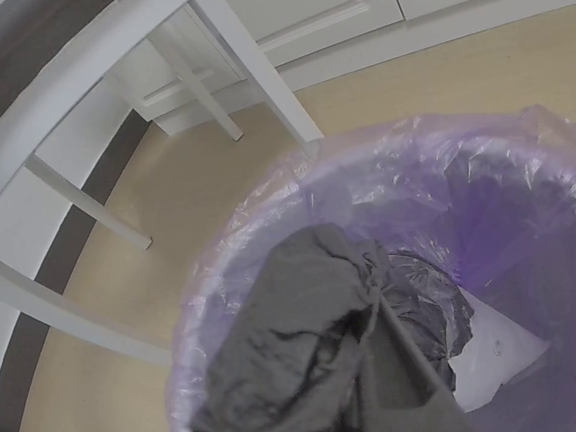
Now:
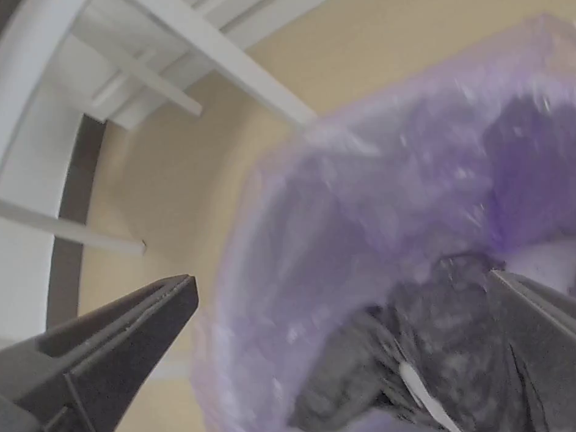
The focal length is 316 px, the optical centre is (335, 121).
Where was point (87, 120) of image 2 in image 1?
[133, 115]
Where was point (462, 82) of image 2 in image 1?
[451, 141]
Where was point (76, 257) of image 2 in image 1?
[84, 231]
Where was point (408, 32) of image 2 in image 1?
[443, 107]
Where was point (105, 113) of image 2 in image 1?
[152, 114]
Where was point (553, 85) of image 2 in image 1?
[523, 153]
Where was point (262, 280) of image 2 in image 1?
[249, 270]
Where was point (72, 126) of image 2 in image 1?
[119, 117]
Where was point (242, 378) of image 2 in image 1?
[204, 348]
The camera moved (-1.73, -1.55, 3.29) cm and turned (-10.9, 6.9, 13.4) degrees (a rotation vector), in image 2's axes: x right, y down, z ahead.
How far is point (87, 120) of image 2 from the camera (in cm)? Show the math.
In image 1: (133, 115)
Lens distortion: too large to triangulate
Depth by eye ≈ 91.3 cm
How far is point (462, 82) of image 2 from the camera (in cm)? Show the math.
In image 1: (451, 141)
Lens distortion: too large to triangulate
Depth by eye ≈ 13.5 cm
